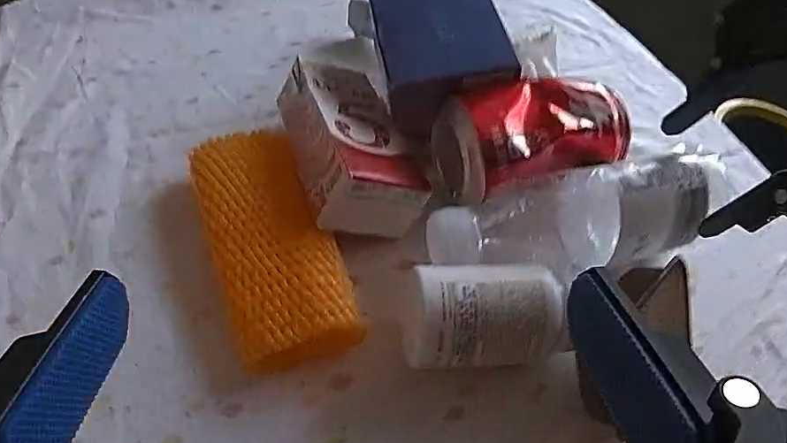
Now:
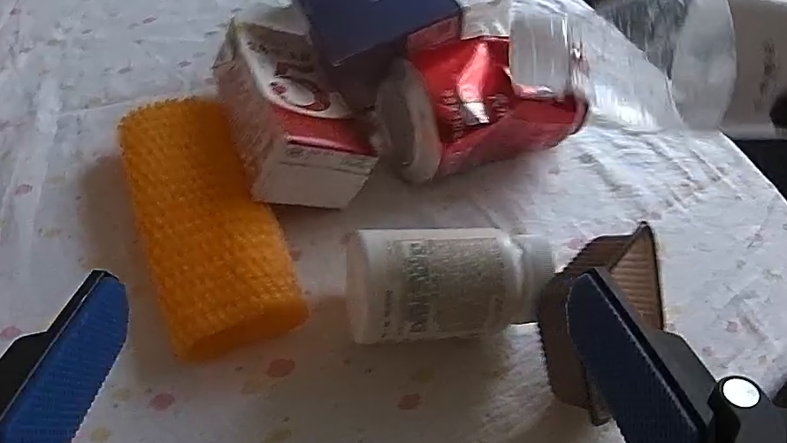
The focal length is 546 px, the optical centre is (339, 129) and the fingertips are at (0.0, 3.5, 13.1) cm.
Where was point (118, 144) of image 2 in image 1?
[188, 173]
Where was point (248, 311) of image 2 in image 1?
[312, 330]
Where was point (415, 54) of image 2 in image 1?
[465, 91]
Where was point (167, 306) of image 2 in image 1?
[238, 324]
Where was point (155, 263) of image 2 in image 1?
[227, 285]
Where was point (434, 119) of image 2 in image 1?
[481, 153]
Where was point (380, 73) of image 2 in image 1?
[435, 111]
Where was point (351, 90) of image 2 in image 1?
[408, 125]
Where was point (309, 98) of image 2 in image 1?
[371, 136]
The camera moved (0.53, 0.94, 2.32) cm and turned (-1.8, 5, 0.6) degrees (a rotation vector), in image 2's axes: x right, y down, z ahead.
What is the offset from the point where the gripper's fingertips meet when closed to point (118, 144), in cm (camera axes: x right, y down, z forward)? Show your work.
In image 1: (188, 173)
Lens distortion: too large to triangulate
Depth by eye ≈ 29.3 cm
Right of the camera ≈ -12.6 cm
Down from the camera ≈ 0.9 cm
From the fingertips = (right, down, depth) - fingertips = (-12.6, 0.9, 29.3) - (0.0, 3.5, 13.1) = (-12.6, -2.6, 16.2) cm
Between the fingers? no
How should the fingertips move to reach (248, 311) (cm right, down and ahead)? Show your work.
In image 1: (312, 330)
Lens distortion: too large to triangulate
Depth by eye ≈ 19.9 cm
Right of the camera ≈ -3.5 cm
Down from the camera ≈ 7.0 cm
From the fingertips = (right, down, depth) - fingertips = (-3.5, 7.0, 19.9) - (0.0, 3.5, 13.1) = (-3.5, 3.5, 6.8) cm
Between the fingers? no
